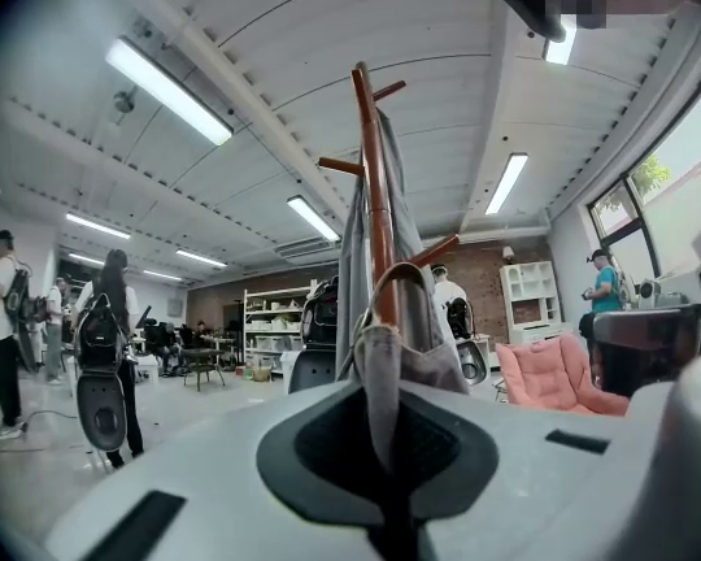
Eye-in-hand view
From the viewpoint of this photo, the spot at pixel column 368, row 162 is 29 centimeters away.
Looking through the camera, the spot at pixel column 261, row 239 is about 375 centimeters away.
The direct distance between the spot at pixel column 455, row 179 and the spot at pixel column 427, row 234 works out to 151 centimeters.
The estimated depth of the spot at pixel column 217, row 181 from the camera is 209 centimeters.
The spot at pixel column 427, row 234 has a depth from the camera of 368 centimeters.
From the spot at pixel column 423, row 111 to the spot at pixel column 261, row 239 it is 345 centimeters.
